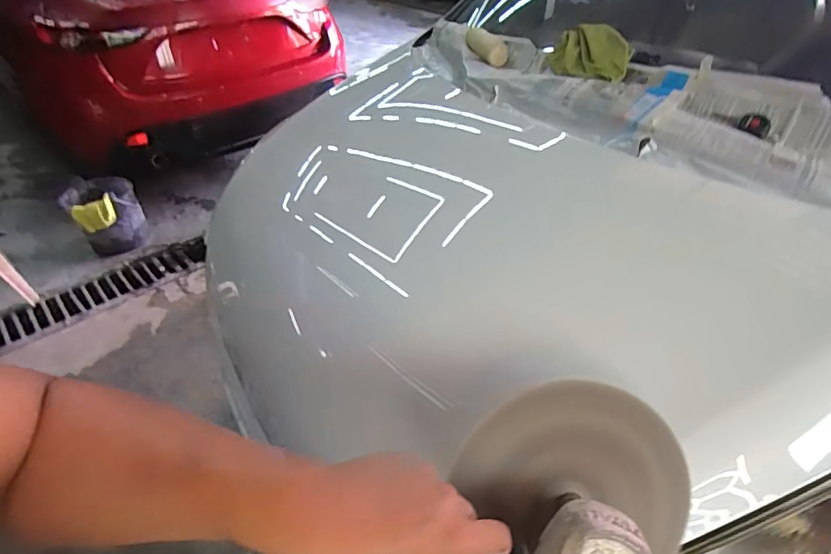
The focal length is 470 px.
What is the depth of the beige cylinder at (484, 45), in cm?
113.0
